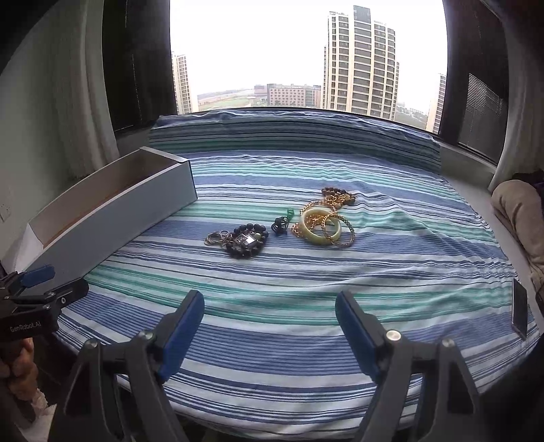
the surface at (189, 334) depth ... 8.8 centimetres
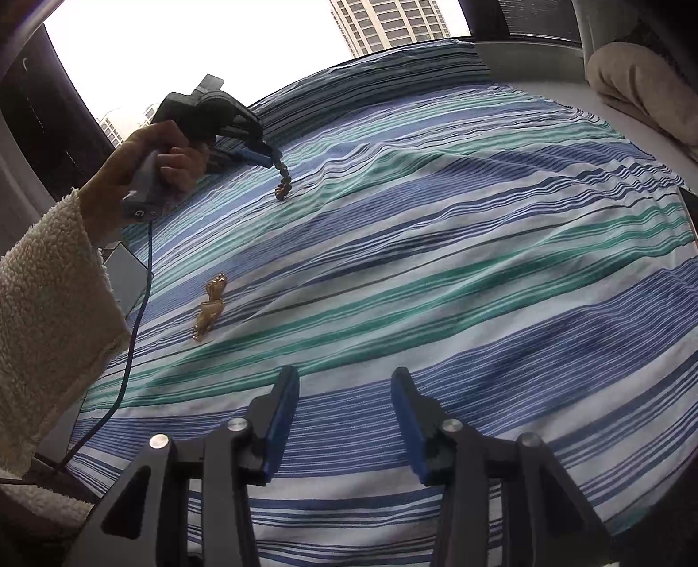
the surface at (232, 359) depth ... 21.0 centimetres
